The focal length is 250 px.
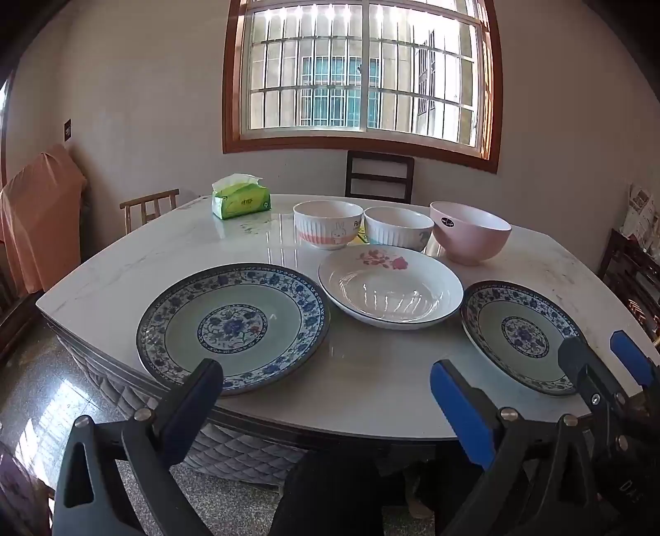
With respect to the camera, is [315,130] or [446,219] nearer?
[446,219]

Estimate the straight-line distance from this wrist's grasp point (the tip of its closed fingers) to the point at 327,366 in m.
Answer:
0.09

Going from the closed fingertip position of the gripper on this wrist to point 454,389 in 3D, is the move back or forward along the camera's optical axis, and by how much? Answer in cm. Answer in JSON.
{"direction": "back", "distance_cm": 4.6}

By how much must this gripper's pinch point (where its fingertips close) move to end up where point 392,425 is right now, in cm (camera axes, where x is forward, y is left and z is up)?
(3.1, -5.0, -6.9)

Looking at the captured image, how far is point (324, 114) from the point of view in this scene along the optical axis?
1251 millimetres

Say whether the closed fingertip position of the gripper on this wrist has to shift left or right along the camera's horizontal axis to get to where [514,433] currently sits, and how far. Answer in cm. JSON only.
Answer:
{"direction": "right", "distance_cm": 5.9}

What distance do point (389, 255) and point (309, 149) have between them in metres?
1.07

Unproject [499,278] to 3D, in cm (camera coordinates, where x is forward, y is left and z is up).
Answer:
(35.5, -29.3, 1.1)

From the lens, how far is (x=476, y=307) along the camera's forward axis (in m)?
0.27

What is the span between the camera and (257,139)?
3.851 feet

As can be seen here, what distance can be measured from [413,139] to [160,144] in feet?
5.08

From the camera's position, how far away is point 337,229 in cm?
37.0

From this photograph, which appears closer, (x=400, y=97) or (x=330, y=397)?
(x=330, y=397)

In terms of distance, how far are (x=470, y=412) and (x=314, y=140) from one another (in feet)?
4.42

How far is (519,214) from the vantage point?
1175 millimetres

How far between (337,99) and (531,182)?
1271mm

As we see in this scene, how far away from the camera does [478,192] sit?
1167 millimetres

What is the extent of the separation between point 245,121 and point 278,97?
249mm

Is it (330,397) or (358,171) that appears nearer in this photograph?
(330,397)

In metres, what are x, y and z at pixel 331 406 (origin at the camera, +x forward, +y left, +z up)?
(0.177, -0.004, -0.092)

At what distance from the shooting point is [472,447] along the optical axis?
0.06 metres

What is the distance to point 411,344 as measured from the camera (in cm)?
23.3

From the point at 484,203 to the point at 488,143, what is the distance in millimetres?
359

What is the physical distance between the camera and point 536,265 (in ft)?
1.36

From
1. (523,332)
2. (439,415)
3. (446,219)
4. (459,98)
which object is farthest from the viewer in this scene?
(459,98)

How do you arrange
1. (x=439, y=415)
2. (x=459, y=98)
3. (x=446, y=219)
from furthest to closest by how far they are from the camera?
1. (x=459, y=98)
2. (x=446, y=219)
3. (x=439, y=415)

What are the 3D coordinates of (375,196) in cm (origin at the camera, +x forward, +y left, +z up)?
(126.7, -26.8, 46.6)
